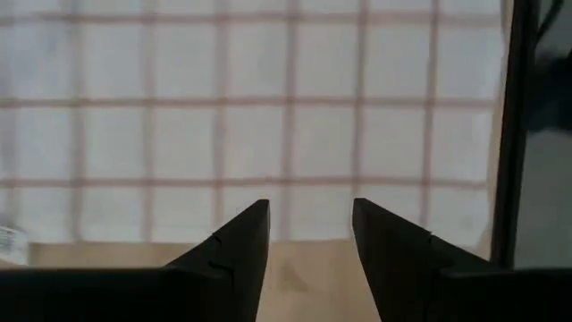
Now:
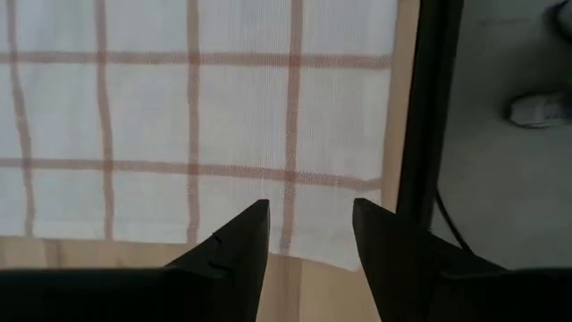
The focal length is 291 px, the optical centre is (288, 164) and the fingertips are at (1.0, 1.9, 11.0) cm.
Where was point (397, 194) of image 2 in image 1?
[495, 196]
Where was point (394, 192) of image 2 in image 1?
[493, 194]
